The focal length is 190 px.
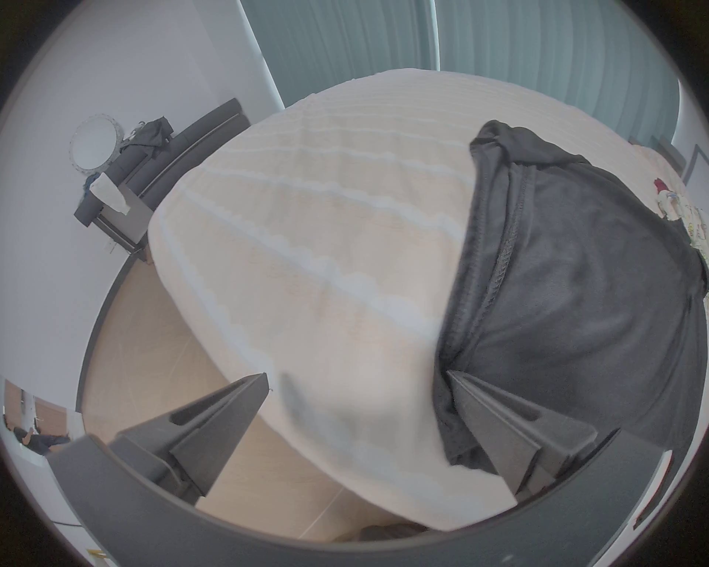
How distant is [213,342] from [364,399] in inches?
5.02

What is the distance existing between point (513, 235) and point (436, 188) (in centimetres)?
7.8

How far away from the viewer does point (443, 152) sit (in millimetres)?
184

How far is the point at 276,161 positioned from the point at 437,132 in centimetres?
24.0

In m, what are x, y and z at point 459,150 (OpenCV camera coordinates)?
(0.127, -0.159, 0.182)

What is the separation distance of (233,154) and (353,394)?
0.511m

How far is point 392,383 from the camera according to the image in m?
0.091

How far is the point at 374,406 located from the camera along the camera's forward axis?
8.8 centimetres

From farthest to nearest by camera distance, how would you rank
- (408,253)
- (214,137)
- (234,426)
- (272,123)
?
(214,137) → (272,123) → (408,253) → (234,426)

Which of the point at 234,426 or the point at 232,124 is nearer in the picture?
the point at 234,426

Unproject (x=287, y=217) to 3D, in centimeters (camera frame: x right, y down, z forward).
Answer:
(-6.3, -6.2, 17.1)

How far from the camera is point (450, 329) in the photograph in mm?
95

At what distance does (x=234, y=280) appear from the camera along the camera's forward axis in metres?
0.149

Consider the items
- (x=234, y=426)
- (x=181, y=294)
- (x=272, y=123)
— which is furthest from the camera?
(x=272, y=123)

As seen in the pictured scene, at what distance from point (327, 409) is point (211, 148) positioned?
2.030 m

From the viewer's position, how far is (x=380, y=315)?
11.0cm

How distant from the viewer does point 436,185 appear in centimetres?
15.6

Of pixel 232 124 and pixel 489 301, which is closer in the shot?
pixel 489 301

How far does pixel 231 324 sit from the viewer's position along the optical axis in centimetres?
13.0

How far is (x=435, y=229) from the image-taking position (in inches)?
5.19

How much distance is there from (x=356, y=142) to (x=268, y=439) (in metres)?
0.331

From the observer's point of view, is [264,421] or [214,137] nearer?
[264,421]

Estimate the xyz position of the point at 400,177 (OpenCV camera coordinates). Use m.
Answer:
(0.046, -0.104, 0.170)
